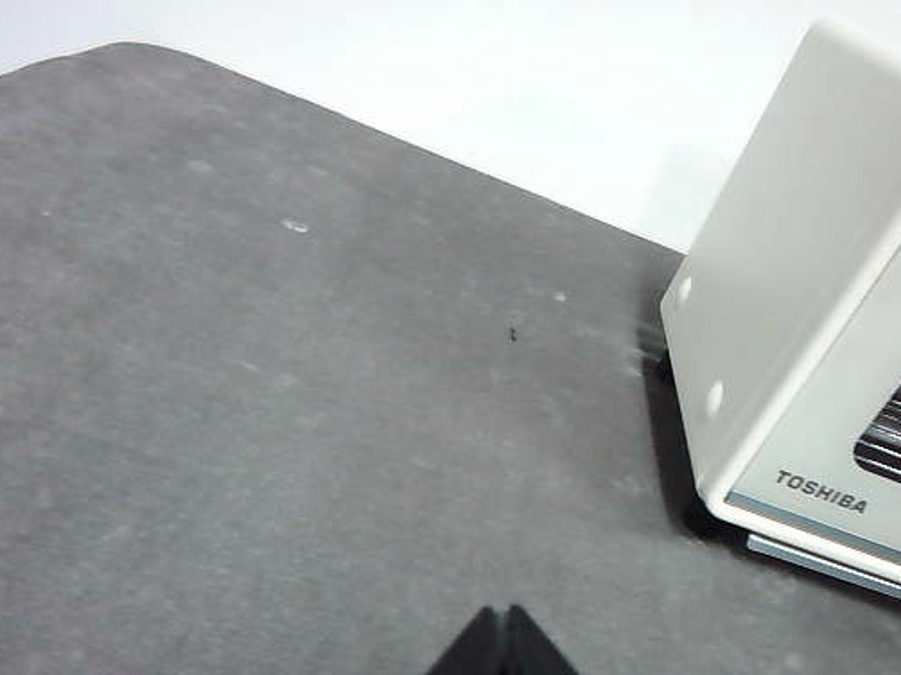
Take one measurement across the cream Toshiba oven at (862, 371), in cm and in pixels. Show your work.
Actual size: about 23.5 cm
Opposite edges: (862, 36), (862, 584)
Size in the image = 584 - 36 = 548 px
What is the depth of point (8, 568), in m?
0.23
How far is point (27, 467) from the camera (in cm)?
26.6
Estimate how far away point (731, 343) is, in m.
0.37
